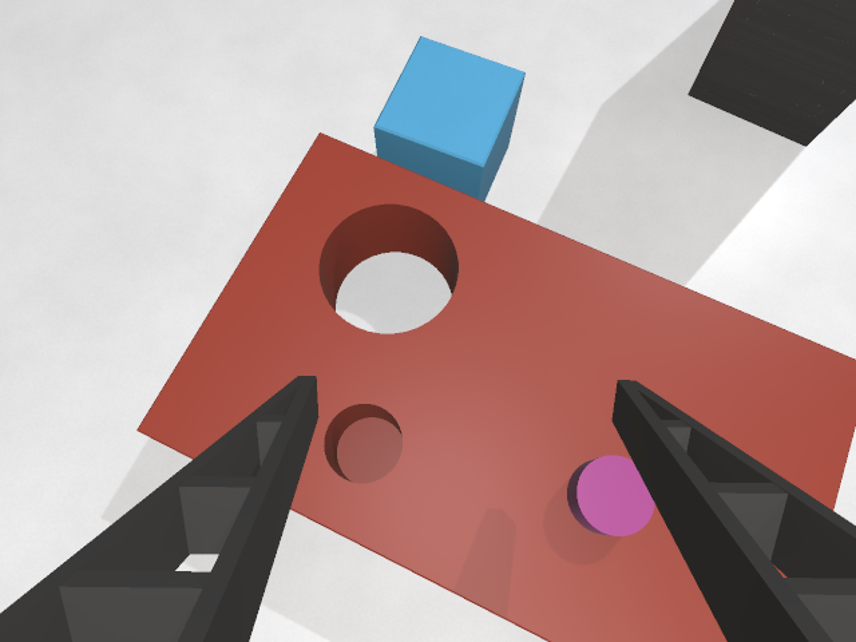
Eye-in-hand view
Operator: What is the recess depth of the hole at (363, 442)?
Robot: About 2.7 centimetres.
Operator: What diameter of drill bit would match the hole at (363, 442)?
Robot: About 2.3 centimetres.
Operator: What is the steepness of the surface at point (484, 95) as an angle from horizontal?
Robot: About 0°.
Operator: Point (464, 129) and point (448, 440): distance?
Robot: About 9.9 centimetres.
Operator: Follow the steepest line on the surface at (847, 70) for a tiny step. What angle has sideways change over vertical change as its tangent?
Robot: About 0°.
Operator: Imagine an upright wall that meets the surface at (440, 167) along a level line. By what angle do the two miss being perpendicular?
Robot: About 90°.
